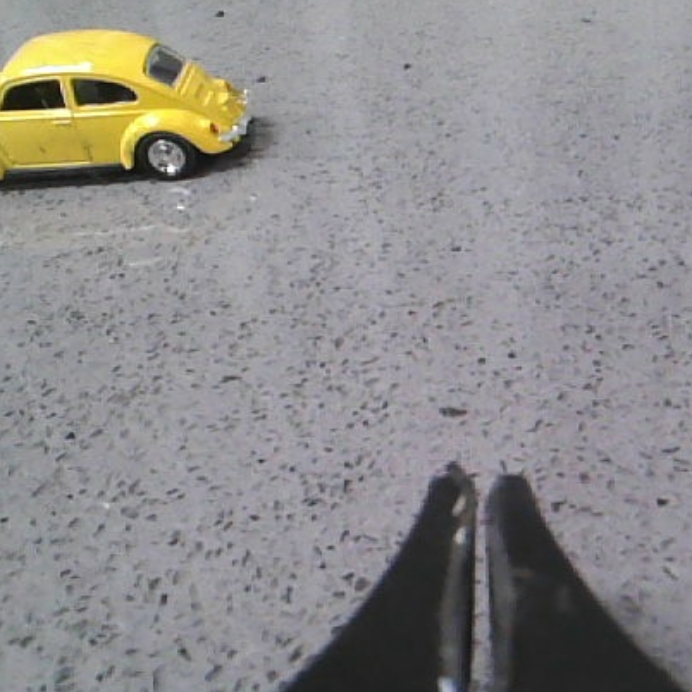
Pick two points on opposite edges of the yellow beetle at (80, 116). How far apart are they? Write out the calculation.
True size: about 4.6 cm
Edge pixels: (74, 31), (84, 166)
Apparent size = sqrt((84 - 74)^2 + (166 - 31)^2) = 135 px
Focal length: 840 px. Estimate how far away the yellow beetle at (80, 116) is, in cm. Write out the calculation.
Depth = focal length * true size / apparent size = 840 * 4.6 / 135 = 28.6 cm
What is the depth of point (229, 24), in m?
0.41
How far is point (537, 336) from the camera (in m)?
0.21
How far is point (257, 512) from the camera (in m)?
0.17
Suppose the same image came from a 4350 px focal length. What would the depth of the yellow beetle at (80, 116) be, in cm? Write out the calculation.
Depth = focal length * true size / apparent size = 4350 * 4.6 / 135 = 148.2 cm
